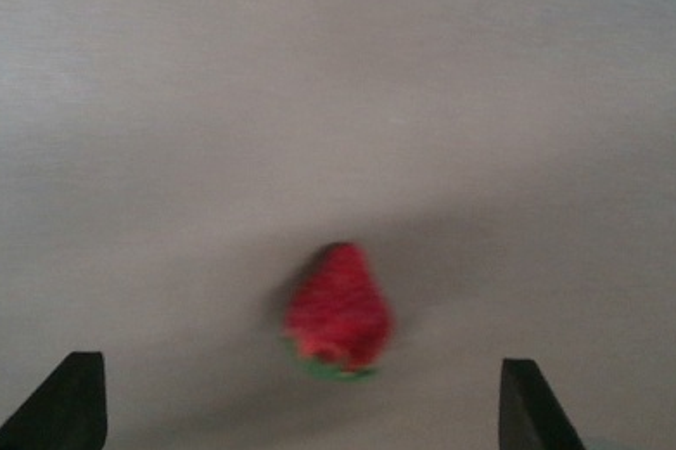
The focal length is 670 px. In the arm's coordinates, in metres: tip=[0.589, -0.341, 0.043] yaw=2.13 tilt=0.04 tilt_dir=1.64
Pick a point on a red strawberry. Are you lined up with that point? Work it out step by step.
Red strawberry: at (338, 324)
Where the gripper would land: (306, 352)
Gap right in the picture ≈ 0.009 m
Gap up in the picture ≈ 0.009 m
Picture right, in the arm's axes = (cos(yaw), sin(yaw)) = (cos(2.13), sin(2.13)) = (-0.531, 0.848)
Picture up, in the arm's axes = (-sin(yaw), cos(yaw)) = (-0.848, -0.531)
Move = gap right * picture right + gap up * picture up = 0.009 * (-0.531, 0.848) + 0.009 * (-0.848, -0.531) = (-0.012, 0.003) m
Target = tip + move = (0.589, -0.341) + (-0.012, 0.003) = (0.577, -0.338) m
Length of the move = sqrt((-0.012)^2 + 0.003^2) = 0.012 m
Lined up (within 0.02 m)? 0.012 < 0.02, so yes
